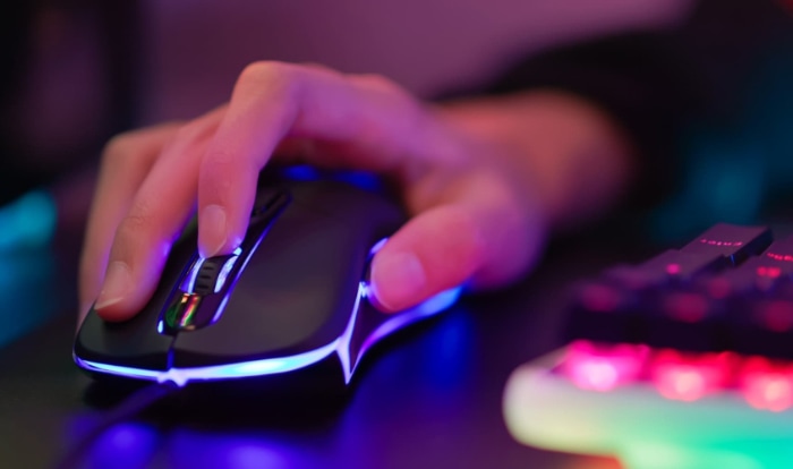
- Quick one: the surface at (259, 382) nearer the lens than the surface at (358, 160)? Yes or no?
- yes
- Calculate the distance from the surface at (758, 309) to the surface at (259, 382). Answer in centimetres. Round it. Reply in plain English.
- Around 11 cm.
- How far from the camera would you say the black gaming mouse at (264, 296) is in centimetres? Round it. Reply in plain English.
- Around 33 cm.
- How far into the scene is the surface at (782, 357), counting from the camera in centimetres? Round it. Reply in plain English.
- Maybe 30 cm.
